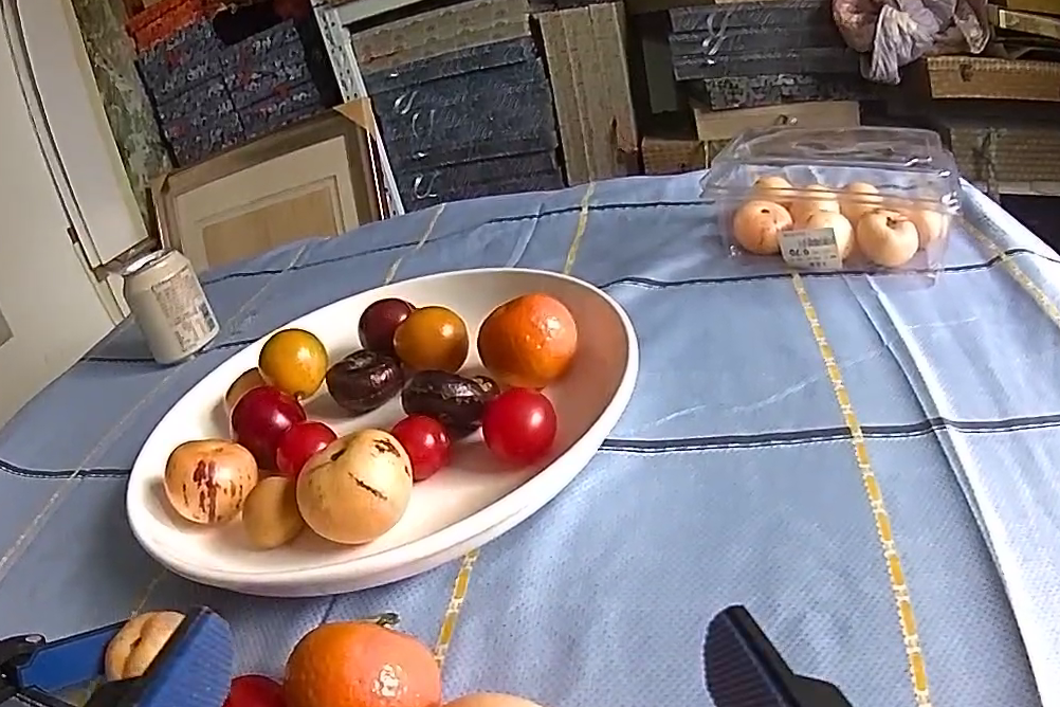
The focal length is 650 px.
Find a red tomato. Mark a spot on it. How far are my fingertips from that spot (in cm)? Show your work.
Where the fingertips would meet: pixel (471, 621), depth ≈ 12.9 cm
Red tomato: pixel (519, 420), depth ≈ 25.8 cm
Forward = object depth - fingertip depth = 25.8 - 12.9 = 12.9 cm
Right of the fingertips ≈ 2.0 cm
Down from the fingertips ≈ -4.5 cm
Distance = √(forward² + right² + down²) = √(12.9² + 2.0² + (-4.5)²) = 13.8 cm
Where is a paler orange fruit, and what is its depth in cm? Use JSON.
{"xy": [361, 688], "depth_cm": 16.5}
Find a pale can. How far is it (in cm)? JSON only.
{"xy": [161, 287], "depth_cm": 48.0}
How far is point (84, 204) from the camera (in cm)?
135.0
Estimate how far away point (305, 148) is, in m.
1.307
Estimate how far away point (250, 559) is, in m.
0.261
